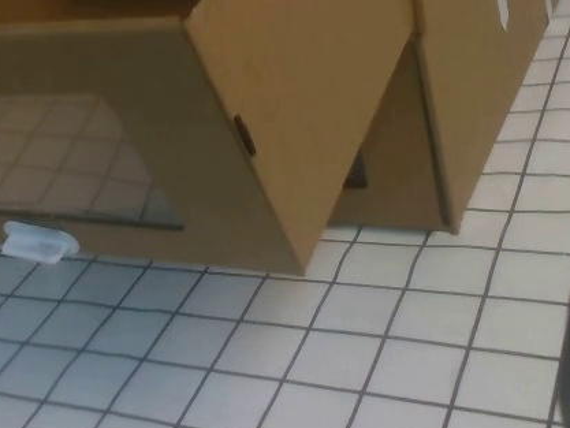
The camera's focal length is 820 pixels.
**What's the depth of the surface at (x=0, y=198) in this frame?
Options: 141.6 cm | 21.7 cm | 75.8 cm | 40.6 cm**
40.6 cm

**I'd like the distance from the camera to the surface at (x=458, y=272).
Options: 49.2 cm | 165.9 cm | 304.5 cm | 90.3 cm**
49.2 cm

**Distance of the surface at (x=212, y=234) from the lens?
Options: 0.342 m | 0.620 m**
0.342 m

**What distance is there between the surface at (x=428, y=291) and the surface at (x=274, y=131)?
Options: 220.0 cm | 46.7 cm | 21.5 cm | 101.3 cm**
21.5 cm

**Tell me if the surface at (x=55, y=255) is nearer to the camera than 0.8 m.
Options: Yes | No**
Yes

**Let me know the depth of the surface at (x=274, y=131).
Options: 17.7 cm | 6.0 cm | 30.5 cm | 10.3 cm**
30.5 cm

